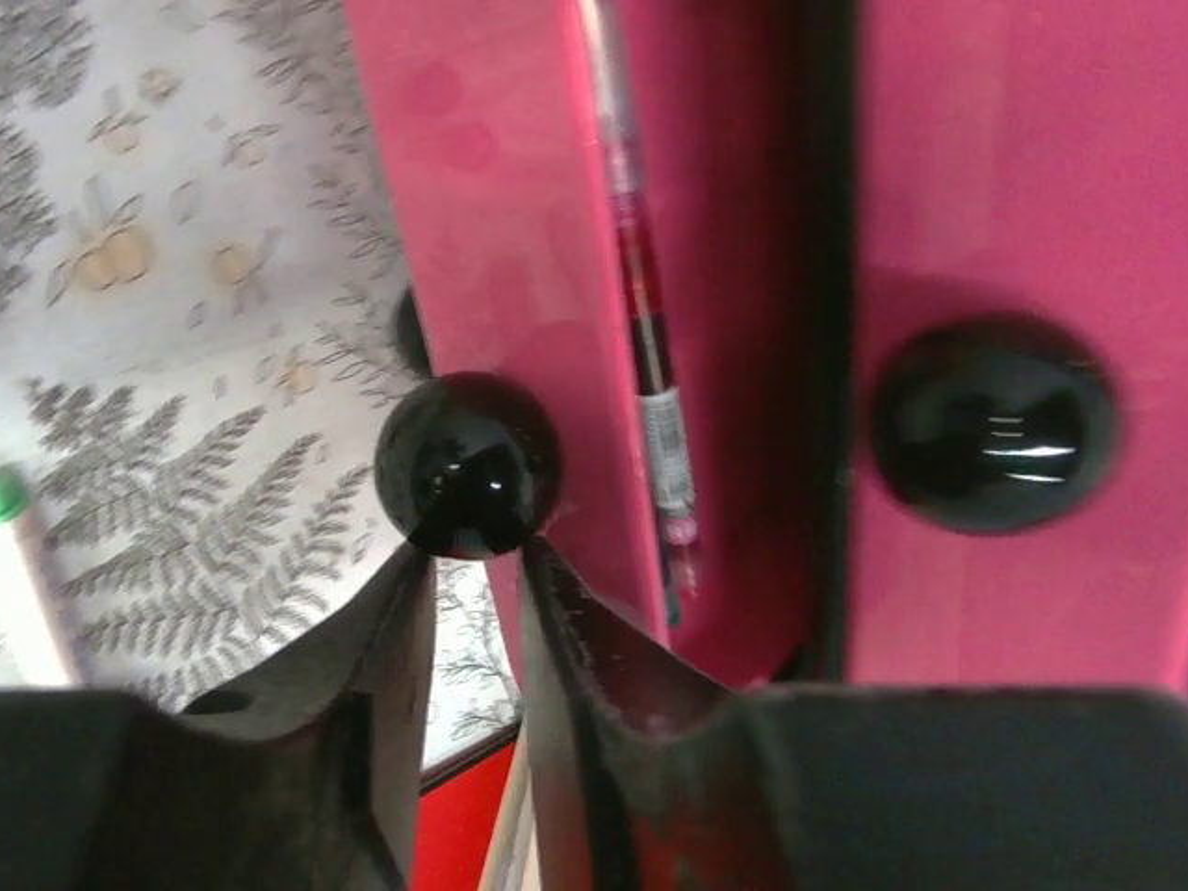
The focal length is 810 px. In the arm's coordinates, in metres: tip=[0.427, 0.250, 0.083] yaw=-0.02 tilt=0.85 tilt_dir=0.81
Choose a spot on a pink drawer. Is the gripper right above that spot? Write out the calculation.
Pink drawer: at (502, 205)
Where the gripper would land: (286, 453)
Gap right in the picture ≈ -0.004 m
Gap up in the picture ≈ 0.061 m
Picture right, in the arm's axes = (cos(yaw), sin(yaw)) = (cos(-0.02), sin(-0.02)) = (1.000, -0.020)
Picture up, in the arm's axes = (-sin(yaw), cos(yaw)) = (0.020, 1.000)
Move = gap right · picture right + gap up · picture up = -0.004 · (1.000, -0.020) + 0.061 · (0.020, 1.000) = (-0.003, 0.061) m
Goal = tip + move = (0.427, 0.250) + (-0.003, 0.061) = (0.424, 0.311) m
Distance to move = √((-0.003)² + 0.061²) = 0.061 m
Lined up (within 0.02 m)? 0.061 ≥ 0.02, so no
